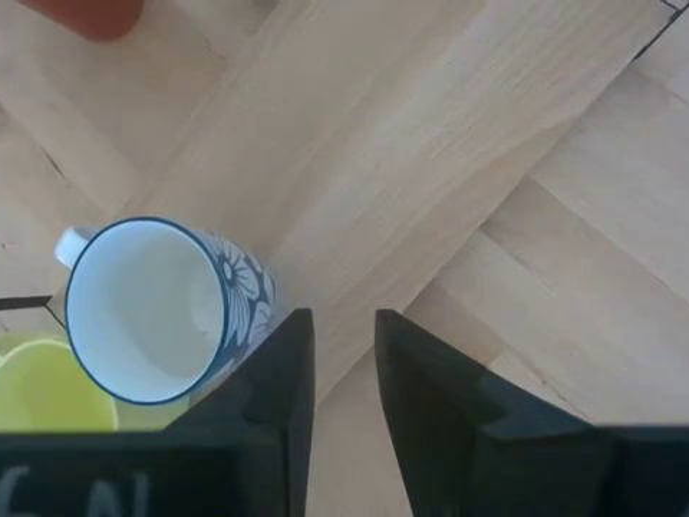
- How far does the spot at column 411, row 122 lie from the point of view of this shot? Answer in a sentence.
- The spot at column 411, row 122 sits 29.8 cm from the camera.
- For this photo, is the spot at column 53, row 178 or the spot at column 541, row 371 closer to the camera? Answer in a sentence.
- For the spot at column 53, row 178 versus the spot at column 541, row 371, closer to the camera is the spot at column 541, row 371.
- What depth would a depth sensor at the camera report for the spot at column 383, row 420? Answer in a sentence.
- Relative to the camera, the spot at column 383, row 420 sits at a depth of 32.8 cm.
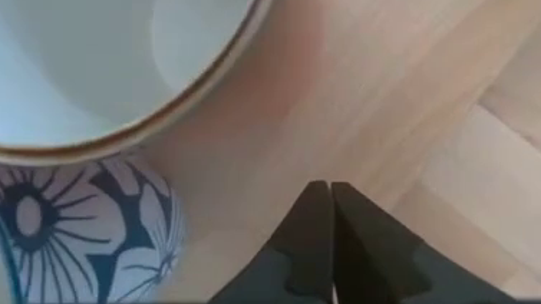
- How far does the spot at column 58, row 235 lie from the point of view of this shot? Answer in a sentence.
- The spot at column 58, row 235 sits 11.2 cm from the camera.
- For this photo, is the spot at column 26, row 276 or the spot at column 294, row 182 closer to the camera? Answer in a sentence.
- For the spot at column 26, row 276 versus the spot at column 294, row 182, closer to the camera is the spot at column 26, row 276.
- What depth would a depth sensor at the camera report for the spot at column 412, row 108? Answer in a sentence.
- Relative to the camera, the spot at column 412, row 108 sits at a depth of 18.6 cm.
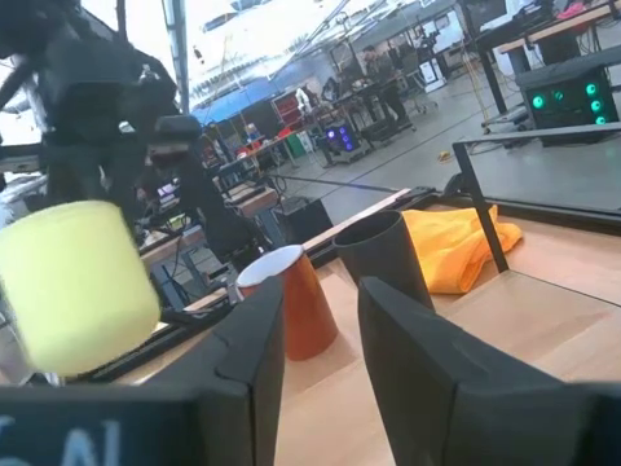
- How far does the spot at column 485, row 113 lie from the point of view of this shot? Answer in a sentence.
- The spot at column 485, row 113 sits 372.2 cm from the camera.
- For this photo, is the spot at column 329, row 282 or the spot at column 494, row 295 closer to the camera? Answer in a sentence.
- For the spot at column 329, row 282 versus the spot at column 494, row 295, closer to the camera is the spot at column 494, row 295.
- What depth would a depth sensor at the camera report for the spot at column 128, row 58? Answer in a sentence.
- Relative to the camera, the spot at column 128, row 58 sits at a depth of 30.0 cm.
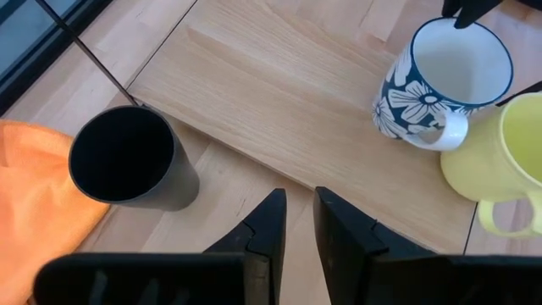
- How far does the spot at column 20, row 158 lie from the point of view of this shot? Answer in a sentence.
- The spot at column 20, row 158 sits 28.2 cm from the camera.
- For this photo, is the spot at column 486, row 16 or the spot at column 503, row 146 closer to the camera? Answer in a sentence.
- For the spot at column 486, row 16 versus the spot at column 503, row 146, closer to the camera is the spot at column 503, row 146.
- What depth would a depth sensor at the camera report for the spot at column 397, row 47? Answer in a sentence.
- Relative to the camera, the spot at column 397, row 47 sits at a depth of 40.2 cm.
